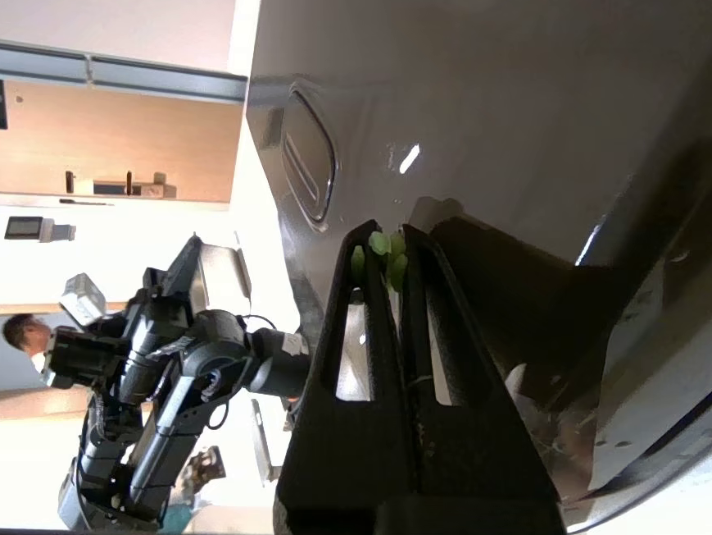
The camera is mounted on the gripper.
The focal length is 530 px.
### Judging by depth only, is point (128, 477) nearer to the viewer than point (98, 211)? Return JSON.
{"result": true}

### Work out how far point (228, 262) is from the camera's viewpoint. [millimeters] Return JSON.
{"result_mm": 1161}

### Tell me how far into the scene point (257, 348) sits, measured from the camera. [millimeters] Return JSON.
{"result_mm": 623}

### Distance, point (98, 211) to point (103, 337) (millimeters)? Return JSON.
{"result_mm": 1851}

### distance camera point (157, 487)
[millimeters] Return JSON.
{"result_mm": 633}

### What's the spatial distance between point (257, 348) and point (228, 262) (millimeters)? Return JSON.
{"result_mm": 573}

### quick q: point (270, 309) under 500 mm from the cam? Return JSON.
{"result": false}

